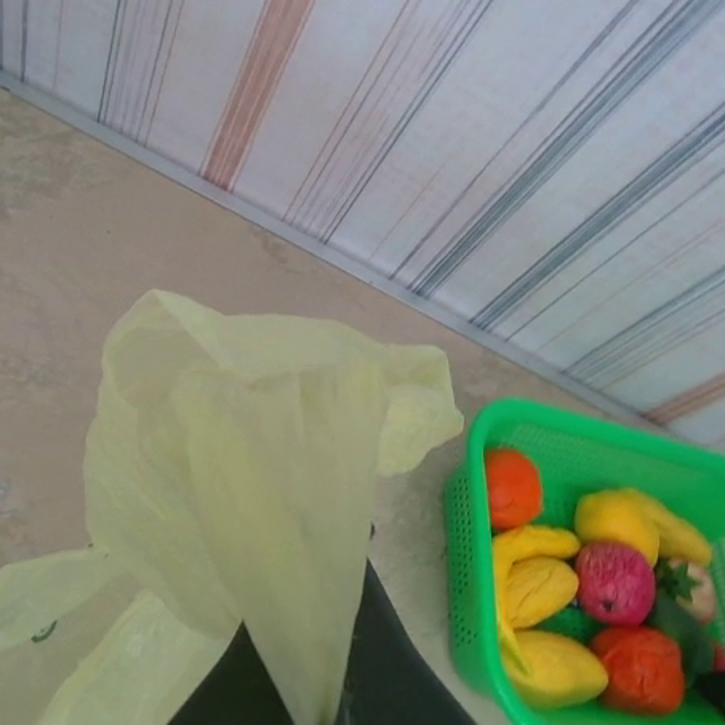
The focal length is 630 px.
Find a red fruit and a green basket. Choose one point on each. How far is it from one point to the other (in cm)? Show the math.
Red fruit: at (615, 576), depth: about 56.0 cm
Green basket: at (580, 453), depth: about 62.4 cm
Gap in the image plane: about 10.0 cm
Depth gap = 62.4 - 56.0 = 6.4 cm
Straight-line distance = sqrt(gap in the image plane^2 + depth gap^2) = sqrt(10.0^2 + 6.4^2) = 11.9 cm
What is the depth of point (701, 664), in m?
0.562
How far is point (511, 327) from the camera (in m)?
0.737
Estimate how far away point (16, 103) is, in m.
0.621
